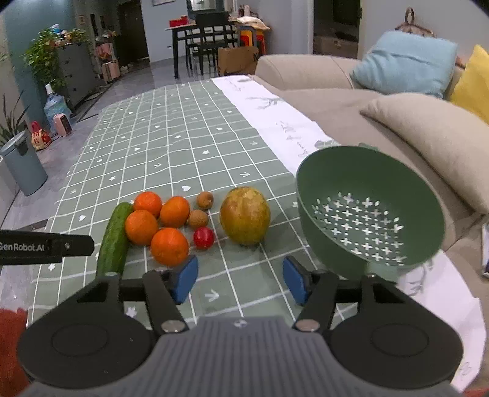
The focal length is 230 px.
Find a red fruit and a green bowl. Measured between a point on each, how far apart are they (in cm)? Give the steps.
Red fruit: pixel (204, 237), depth ≈ 27.0 cm
Green bowl: pixel (369, 215), depth ≈ 29.3 cm
Gap across the image ≈ 22.9 cm
Depth gap = 29.3 − 27.0 = 2.3 cm
Straight-line distance = √(gap across the image² + depth gap²) = √(22.9² + 2.3²) = 23.0 cm
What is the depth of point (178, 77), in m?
2.664
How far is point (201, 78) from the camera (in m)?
2.496
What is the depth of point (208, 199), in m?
0.324
